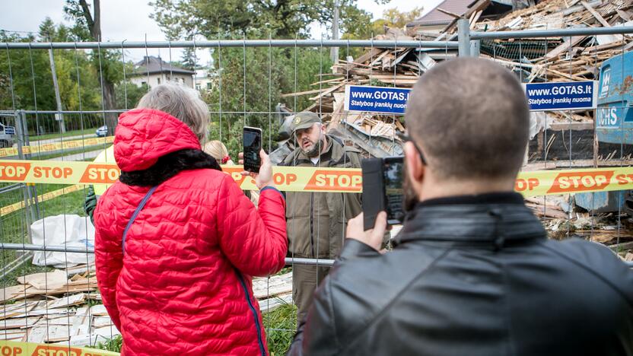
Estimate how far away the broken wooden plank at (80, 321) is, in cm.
504.1
